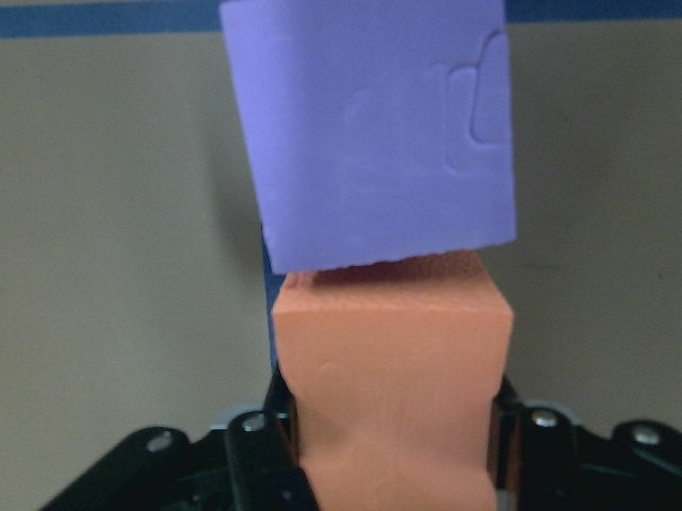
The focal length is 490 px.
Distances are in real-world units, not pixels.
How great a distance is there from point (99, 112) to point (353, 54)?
0.361 feet

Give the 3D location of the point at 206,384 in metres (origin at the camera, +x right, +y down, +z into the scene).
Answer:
(-0.053, 0.049, 0.189)

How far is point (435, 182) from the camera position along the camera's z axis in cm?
10.4

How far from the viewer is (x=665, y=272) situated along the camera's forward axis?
0.549 ft

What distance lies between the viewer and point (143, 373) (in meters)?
0.19

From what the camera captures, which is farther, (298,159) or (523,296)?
(523,296)

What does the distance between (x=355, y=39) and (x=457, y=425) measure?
0.09 metres

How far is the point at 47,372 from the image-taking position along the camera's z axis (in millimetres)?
191

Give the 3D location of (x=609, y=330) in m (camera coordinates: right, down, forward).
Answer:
(0.093, 0.026, 0.174)

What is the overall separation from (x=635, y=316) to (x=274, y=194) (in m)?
0.14

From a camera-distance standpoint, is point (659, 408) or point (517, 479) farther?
point (659, 408)

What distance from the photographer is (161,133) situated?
0.17m

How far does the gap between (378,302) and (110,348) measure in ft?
0.41

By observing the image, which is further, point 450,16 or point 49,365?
point 49,365

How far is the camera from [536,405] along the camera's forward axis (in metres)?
0.11

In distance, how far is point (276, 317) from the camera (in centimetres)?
11.6

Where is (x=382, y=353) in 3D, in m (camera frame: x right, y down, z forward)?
(0.009, 0.023, 0.117)

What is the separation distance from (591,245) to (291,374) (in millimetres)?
111

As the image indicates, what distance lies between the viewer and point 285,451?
9.6 centimetres

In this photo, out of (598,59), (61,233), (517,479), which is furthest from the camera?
(61,233)

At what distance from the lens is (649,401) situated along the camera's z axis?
0.590 ft

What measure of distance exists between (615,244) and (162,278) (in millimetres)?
158

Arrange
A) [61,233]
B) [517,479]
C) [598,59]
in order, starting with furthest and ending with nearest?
[61,233] > [598,59] > [517,479]
